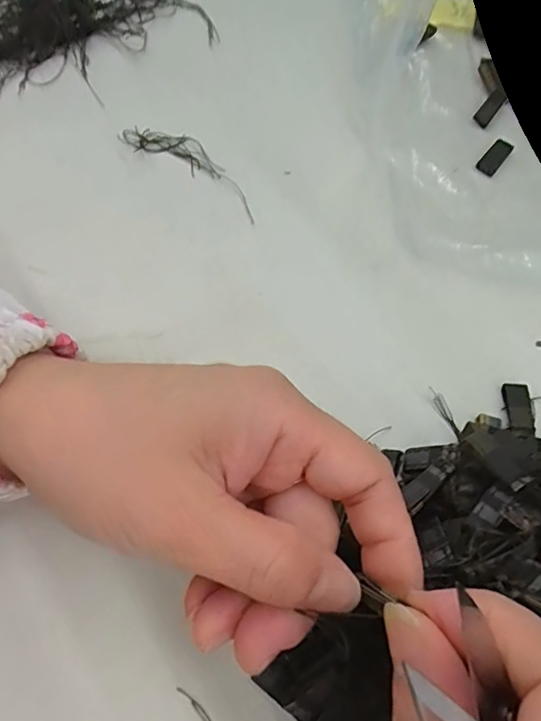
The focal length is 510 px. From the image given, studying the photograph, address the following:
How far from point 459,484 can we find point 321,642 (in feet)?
0.236

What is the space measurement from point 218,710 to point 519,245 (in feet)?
0.781

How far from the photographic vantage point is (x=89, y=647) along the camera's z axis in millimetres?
166

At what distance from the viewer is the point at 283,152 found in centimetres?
27.8

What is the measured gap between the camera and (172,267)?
24.2cm

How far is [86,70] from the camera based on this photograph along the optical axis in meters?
0.288

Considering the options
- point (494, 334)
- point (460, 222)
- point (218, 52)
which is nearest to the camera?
point (494, 334)

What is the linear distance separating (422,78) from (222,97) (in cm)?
11.7

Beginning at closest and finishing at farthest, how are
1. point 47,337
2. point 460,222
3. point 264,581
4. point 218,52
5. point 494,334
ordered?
point 264,581
point 47,337
point 494,334
point 460,222
point 218,52

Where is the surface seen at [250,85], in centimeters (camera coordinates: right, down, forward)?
(-1.2, -15.6, 30.0)

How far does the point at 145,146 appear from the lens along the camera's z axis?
268 mm

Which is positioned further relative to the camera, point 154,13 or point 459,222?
point 154,13

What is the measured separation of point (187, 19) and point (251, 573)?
1.071 ft

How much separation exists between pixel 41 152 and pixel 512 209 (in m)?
0.237

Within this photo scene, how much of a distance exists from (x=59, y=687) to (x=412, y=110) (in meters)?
0.320

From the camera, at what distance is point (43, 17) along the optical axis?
0.287 m

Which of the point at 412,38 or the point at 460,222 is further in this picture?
the point at 412,38

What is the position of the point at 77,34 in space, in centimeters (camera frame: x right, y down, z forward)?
(-11.0, -18.5, 29.7)

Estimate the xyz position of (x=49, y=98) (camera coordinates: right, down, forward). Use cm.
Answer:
(-11.8, -13.9, 27.4)

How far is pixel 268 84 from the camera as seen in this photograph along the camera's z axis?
11.80 inches

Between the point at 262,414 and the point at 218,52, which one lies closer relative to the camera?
the point at 262,414

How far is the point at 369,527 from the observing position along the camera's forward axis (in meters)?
0.138

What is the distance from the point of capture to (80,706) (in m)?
0.159
